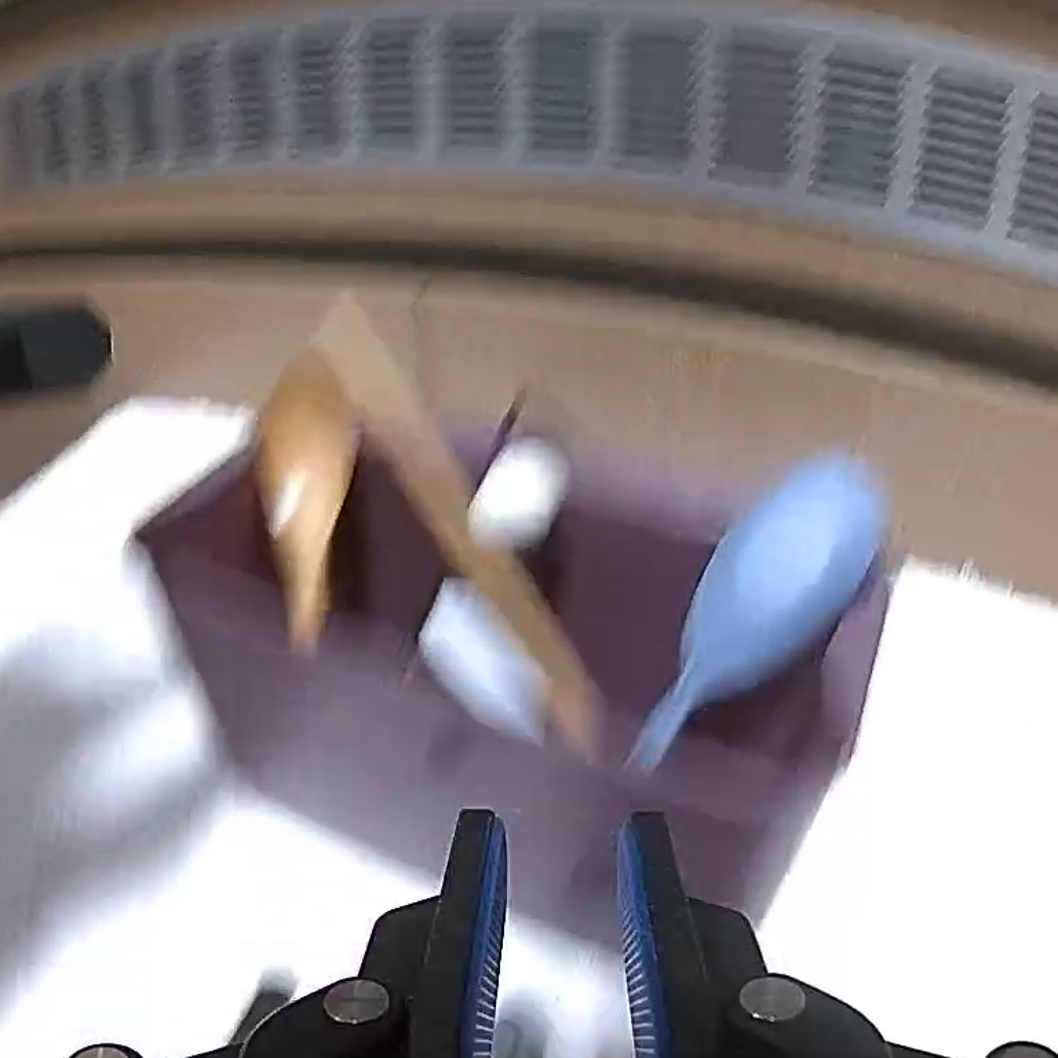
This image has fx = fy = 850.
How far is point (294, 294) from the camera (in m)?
0.39
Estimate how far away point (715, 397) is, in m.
0.35
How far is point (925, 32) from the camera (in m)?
0.22
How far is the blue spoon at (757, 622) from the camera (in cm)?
19.9
